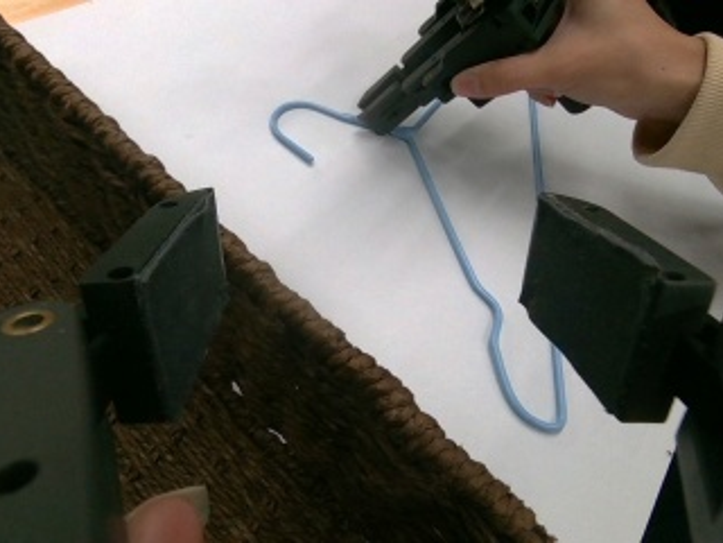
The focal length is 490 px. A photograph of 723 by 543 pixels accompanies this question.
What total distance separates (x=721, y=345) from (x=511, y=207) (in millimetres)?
283

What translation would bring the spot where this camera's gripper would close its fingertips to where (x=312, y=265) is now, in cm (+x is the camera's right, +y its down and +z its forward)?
(-3.0, 0.1, 17.5)

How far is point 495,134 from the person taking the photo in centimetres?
38.6

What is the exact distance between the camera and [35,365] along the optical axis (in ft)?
0.209

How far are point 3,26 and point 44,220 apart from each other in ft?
0.379

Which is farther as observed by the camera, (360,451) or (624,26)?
(624,26)

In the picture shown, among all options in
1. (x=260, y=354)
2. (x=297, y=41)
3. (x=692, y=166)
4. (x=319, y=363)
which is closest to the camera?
(x=319, y=363)

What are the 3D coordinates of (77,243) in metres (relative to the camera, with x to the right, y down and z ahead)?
(-0.149, -0.015, 0.252)

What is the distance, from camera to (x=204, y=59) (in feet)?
1.195

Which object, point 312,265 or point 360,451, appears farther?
point 312,265

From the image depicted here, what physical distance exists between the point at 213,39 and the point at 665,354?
394 millimetres

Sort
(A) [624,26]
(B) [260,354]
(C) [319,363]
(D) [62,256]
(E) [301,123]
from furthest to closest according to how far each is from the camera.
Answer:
(E) [301,123], (A) [624,26], (D) [62,256], (B) [260,354], (C) [319,363]

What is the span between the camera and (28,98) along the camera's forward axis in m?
0.181

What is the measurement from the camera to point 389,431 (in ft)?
0.398

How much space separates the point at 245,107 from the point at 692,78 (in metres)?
0.273

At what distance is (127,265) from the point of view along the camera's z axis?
0.252 feet

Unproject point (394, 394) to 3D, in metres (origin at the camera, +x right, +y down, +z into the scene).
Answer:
(0.008, 0.030, 0.120)

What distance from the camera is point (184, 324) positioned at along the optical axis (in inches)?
3.52

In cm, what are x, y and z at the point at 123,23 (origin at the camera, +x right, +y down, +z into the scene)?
(-18.3, -19.0, 36.8)

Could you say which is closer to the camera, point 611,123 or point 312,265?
point 312,265

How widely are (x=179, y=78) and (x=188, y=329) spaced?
0.313 m

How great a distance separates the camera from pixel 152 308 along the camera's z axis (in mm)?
76

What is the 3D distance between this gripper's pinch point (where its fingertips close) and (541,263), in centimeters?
3.8

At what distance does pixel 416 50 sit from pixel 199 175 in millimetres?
160

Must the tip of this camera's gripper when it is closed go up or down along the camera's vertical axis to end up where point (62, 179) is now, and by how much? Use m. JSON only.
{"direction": "up", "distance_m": 0.038}

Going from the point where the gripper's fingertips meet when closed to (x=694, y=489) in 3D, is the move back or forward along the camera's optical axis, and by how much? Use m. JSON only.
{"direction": "back", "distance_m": 0.039}

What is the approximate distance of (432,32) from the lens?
1.029ft
